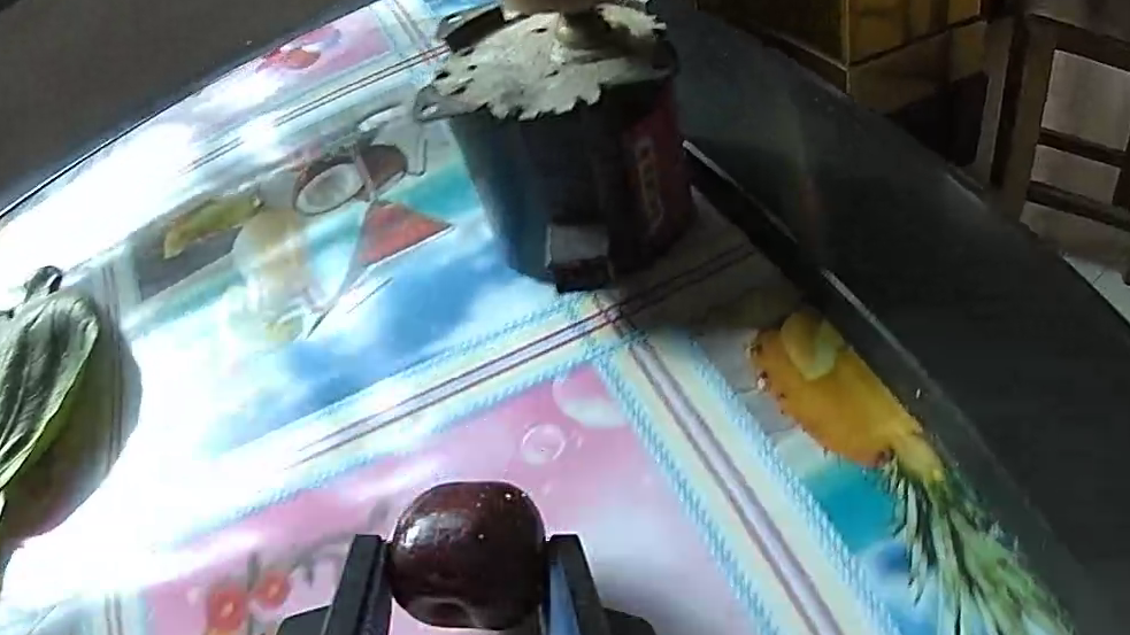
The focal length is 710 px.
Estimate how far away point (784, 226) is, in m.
0.156
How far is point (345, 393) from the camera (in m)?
0.181
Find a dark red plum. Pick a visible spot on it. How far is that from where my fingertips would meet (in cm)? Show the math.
Where the fingertips would meet: pixel (466, 576), depth ≈ 12.9 cm
Dark red plum: pixel (464, 552), depth ≈ 11.0 cm
Forward = object depth - fingertip depth = 11.0 - 12.9 = -1.9 cm
Right of the fingertips ≈ 0.0 cm
Down from the fingertips ≈ -0.9 cm
Total distance = √(forward² + right² + down²) = √((-1.9)² + 0.0² + (-0.9)²) = 2.1 cm
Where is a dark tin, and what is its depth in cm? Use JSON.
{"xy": [570, 176], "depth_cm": 15.0}
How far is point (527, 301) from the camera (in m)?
0.182
